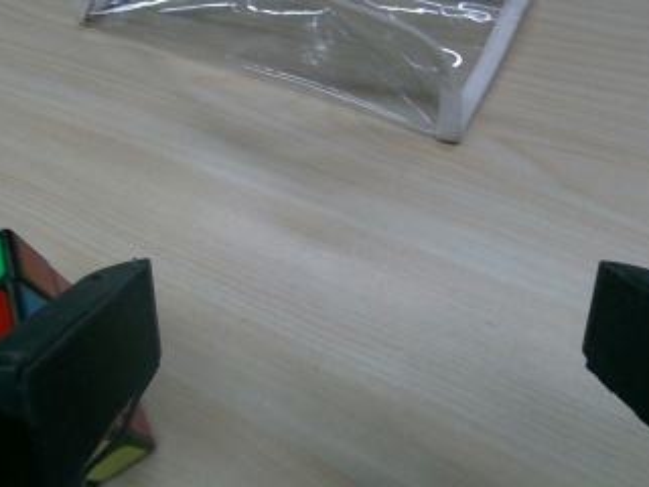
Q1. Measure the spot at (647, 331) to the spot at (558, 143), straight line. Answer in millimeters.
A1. Approx. 141 mm.

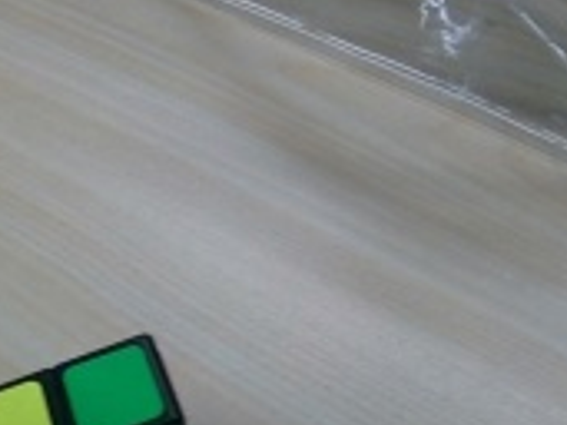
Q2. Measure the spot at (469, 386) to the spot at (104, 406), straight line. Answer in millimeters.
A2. Approx. 100 mm.

